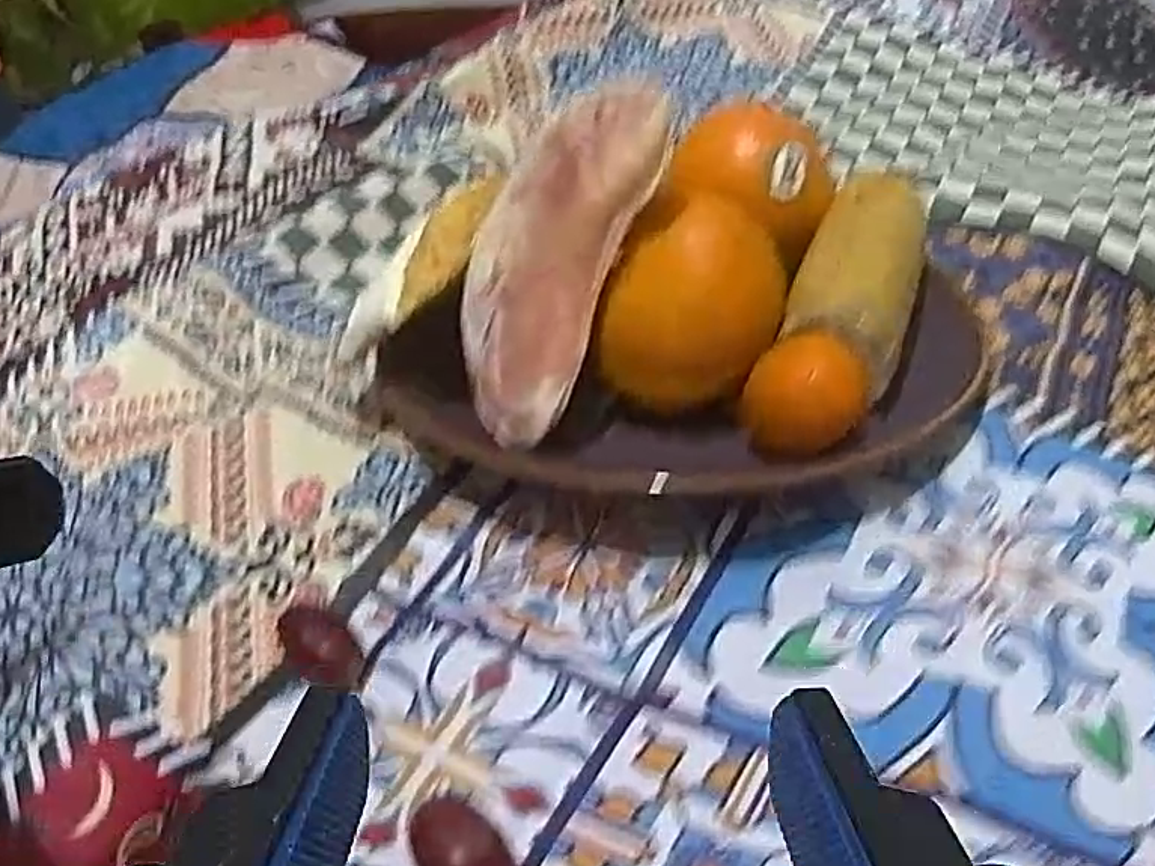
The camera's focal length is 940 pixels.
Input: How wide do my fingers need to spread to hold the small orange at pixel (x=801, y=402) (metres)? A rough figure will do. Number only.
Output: 0.04
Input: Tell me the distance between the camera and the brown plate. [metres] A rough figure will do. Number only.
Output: 0.25
